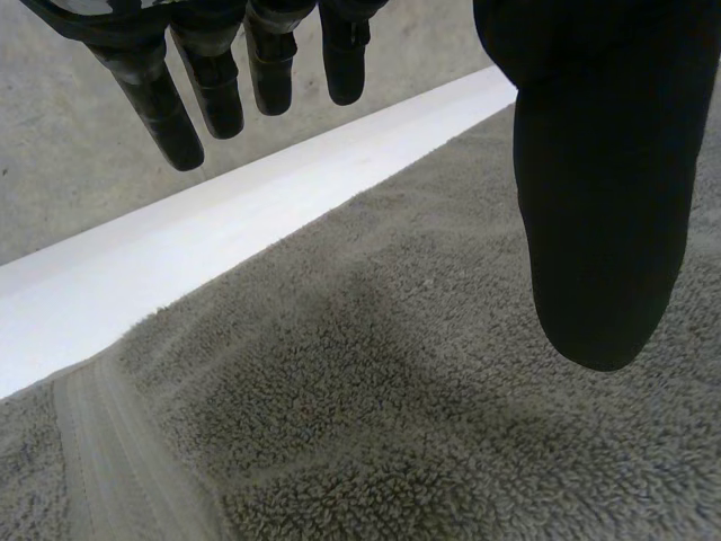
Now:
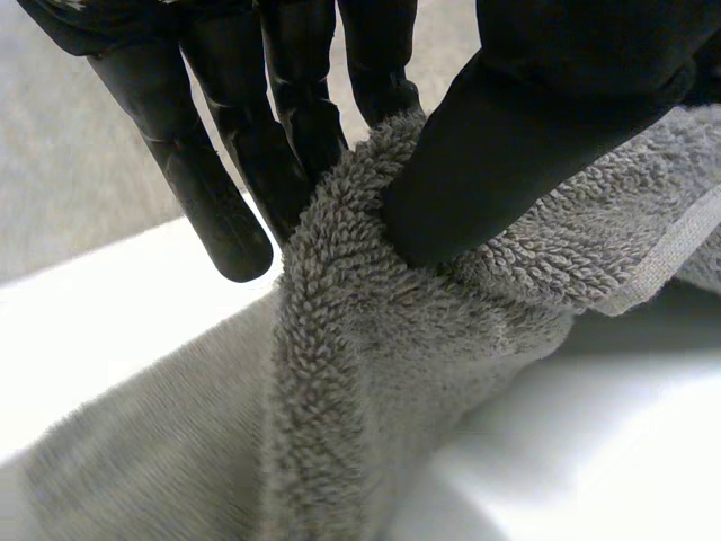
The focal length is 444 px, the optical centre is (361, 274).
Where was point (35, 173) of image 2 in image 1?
[83, 131]
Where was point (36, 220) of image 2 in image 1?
[85, 178]
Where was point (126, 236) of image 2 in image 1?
[169, 194]
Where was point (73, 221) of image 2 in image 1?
[119, 179]
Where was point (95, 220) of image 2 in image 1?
[139, 178]
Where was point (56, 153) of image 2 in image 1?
[102, 112]
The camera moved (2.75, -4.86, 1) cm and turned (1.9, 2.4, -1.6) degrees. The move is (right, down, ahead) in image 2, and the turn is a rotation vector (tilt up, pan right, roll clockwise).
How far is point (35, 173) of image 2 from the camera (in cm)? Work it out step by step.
Same point in image 1: (83, 131)
Lens distortion: small
With the camera's turn undone = (83, 131) rotated by (-1.9, -2.4, 1.6) degrees = (64, 135)
Disparity in y = 135 - 173 = -38 px
Pixels from centre = 135 - 274 = -139 px
Depth = (focal length * move down - pixels from centre * move ahead) / disparity = (444 * (-4.86) - (-139) * 1) / (-38) = (-2157.84 - (-139)) / (-38) = -2018.84 / (-38) = 53.1 cm
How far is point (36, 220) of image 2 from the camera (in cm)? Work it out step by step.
Same point in image 1: (85, 178)
Lens distortion: small
With the camera's turn undone = (85, 178) rotated by (-1.9, -2.4, 1.6) degrees = (63, 183)
Disparity in y = 183 - 220 = -37 px
Pixels from centre = 183 - 274 = -91 px
Depth = (focal length * move down - pixels from centre * move ahead) / disparity = (444 * (-4.86) - (-91) * 1) / (-37) = (-2157.84 - (-91)) / (-37) = -2066.84 / (-37) = 55.9 cm
